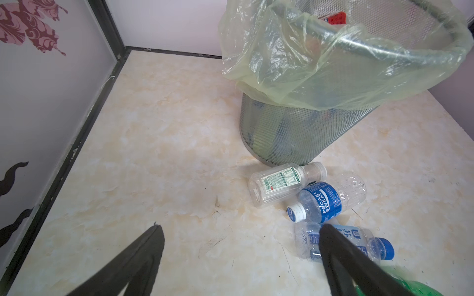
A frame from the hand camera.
If the yellowish liner at x=320, y=76 were shoved to the left across the picture, would it head toward the edge or the middle? Answer: the middle
Towing the blue-labelled bottle at x=323, y=202 and the yellowish liner at x=320, y=76 away from the lens together, is the yellowish liner at x=320, y=76 the trailing one? Answer: yes
Counting everything to the gripper's right as seen by the camera, is the blue-labelled bottle at x=323, y=202 one of the things counted? Answer: yes
If you read the image row by row starting at the bottom edge, which of the white-labelled bottle at x=277, y=183 or the yellowish liner at x=320, y=76 comes up first? Answer: the white-labelled bottle
